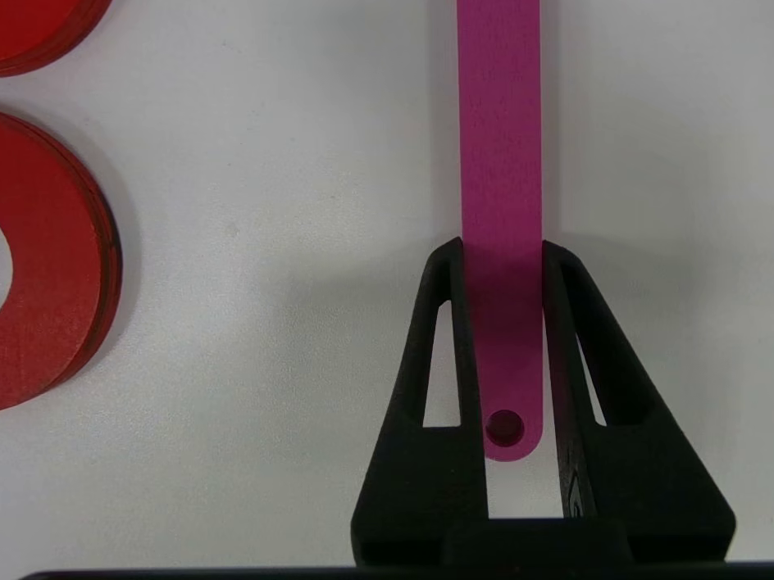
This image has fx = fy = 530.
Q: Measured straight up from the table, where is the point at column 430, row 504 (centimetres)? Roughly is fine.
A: Approximately 6 cm
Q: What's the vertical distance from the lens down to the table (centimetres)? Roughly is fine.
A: Approximately 13 cm
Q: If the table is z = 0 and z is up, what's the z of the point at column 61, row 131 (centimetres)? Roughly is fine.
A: Approximately 0 cm
